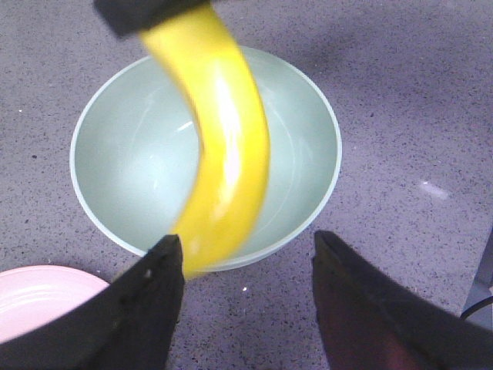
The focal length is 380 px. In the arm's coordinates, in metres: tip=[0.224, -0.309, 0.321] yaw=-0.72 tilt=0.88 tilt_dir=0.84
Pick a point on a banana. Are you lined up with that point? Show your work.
Banana: pixel (231, 153)
Where the gripper would land, going straight down: (233, 345)
Gap right in the picture: about -0.007 m
Gap up in the picture: about 0.059 m
Picture right, in the arm's axes = (cos(yaw), sin(yaw)) = (cos(-0.72), sin(-0.72)) = (0.752, -0.659)
Picture up, in the arm's axes = (-sin(yaw), cos(yaw)) = (0.659, 0.752)
Move = gap right * picture right + gap up * picture up = -0.007 * (0.752, -0.659) + 0.059 * (0.659, 0.752) = (0.034, 0.049) m
New position = tip + move = (0.224, -0.309) + (0.034, 0.049) = (0.258, -0.260) m
Length of the move = sqrt(0.034^2 + 0.049^2) = 0.060 m
Lined up (within 0.02 m)? 0.060 >= 0.02, so no
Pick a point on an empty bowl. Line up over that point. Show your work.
Empty bowl: pixel (124, 153)
Where the gripper would land, going straight down: (233, 345)
Gap right in the picture: about -0.097 m
Gap up in the picture: about 0.138 m
Picture right, in the arm's axes = (cos(yaw), sin(yaw)) = (cos(-0.72), sin(-0.72)) = (0.752, -0.659)
Picture up, in the arm's axes = (-sin(yaw), cos(yaw)) = (0.659, 0.752)
Move = gap right * picture right + gap up * picture up = -0.097 * (0.752, -0.659) + 0.138 * (0.659, 0.752) = (0.018, 0.168) m
New position = tip + move = (0.224, -0.309) + (0.018, 0.168) = (0.242, -0.141) m
Length of the move = sqrt(0.018^2 + 0.168^2) = 0.169 m
Lined up before moving (within 0.02 m)? 0.169 >= 0.02, so no
